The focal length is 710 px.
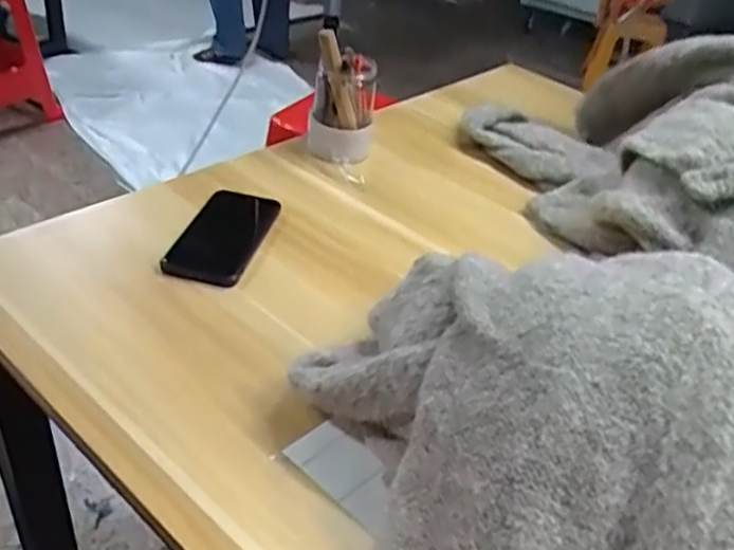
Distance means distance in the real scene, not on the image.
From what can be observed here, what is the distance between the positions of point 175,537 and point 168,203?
380 millimetres

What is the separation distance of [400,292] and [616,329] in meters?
0.174

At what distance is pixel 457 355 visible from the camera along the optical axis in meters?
0.467

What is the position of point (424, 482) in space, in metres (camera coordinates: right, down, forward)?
(0.035, 0.128, 0.435)

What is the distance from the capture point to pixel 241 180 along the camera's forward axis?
786mm

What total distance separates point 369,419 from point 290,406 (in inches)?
2.91

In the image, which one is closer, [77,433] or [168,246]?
[77,433]

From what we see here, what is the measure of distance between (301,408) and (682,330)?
0.908 feet

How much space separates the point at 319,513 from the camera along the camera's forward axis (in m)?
0.487

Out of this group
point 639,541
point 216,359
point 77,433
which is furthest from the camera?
point 216,359

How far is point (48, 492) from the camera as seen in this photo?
2.551 ft

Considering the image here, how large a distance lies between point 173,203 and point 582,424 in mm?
489

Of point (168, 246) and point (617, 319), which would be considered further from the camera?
point (168, 246)

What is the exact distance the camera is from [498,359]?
445 mm

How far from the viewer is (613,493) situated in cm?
39.3

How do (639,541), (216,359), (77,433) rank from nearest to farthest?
(639,541) < (77,433) < (216,359)

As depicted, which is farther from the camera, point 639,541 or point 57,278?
point 57,278

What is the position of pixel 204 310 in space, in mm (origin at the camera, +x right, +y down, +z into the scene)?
(-146, 32, 634)

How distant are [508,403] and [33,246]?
482 mm

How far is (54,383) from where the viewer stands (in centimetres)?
53.0

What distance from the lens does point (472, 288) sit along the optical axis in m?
0.499

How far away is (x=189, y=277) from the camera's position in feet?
2.178

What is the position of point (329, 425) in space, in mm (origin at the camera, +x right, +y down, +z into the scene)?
(-29, 116, 542)
